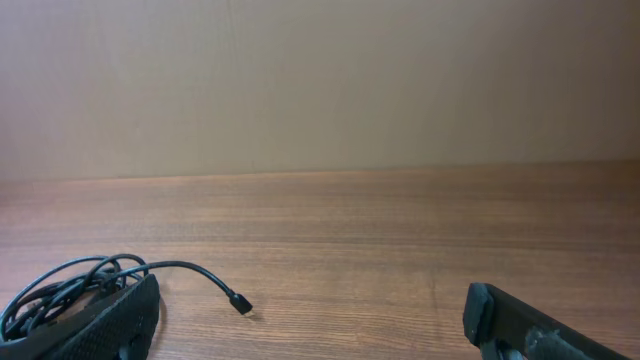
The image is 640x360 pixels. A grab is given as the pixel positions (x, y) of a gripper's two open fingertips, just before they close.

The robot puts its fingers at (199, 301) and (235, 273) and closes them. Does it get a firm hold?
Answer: Yes

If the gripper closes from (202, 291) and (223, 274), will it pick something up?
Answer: Yes

